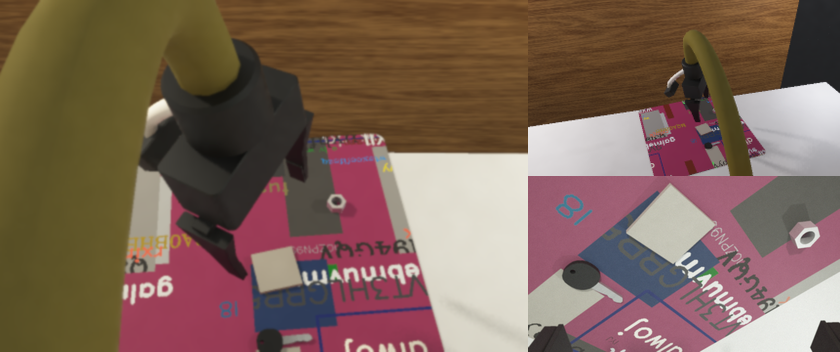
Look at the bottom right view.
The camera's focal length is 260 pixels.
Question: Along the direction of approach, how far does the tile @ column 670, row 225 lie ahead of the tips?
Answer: about 95 mm

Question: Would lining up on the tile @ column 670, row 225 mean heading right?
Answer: no

